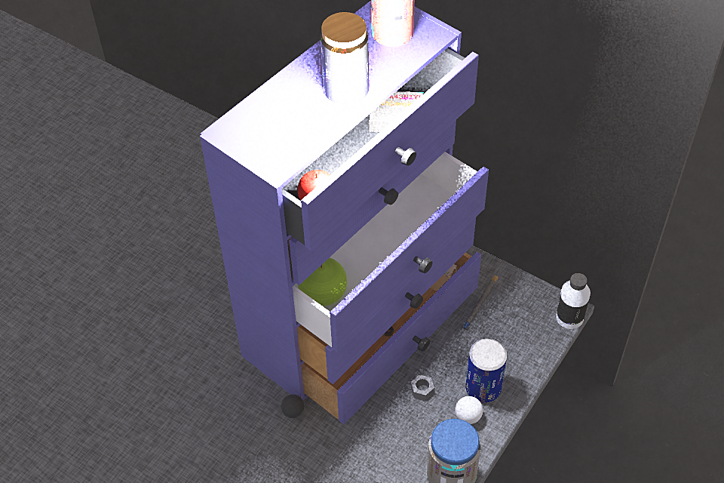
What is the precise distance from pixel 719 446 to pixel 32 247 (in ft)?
5.87

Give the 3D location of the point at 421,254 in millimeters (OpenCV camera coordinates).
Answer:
(100, 22, 1886)

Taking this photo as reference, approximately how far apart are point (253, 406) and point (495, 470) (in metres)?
1.02

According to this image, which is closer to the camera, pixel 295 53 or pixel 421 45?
pixel 421 45

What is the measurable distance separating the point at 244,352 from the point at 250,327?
4.60 inches

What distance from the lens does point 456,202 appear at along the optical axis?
1886 mm

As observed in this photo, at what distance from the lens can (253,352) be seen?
2.06 metres

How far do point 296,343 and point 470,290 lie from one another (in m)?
0.43

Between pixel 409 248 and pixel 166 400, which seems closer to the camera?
pixel 409 248

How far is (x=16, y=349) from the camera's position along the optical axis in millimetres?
2134

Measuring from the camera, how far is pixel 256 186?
161.3 centimetres

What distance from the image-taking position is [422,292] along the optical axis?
6.668 feet

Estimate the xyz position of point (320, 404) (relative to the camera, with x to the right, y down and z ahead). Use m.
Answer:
(-0.076, 0.296, 2.038)

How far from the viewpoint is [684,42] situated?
6.820 ft

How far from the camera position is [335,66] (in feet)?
5.26

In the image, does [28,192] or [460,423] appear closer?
[460,423]

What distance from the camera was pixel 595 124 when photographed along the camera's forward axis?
2361mm
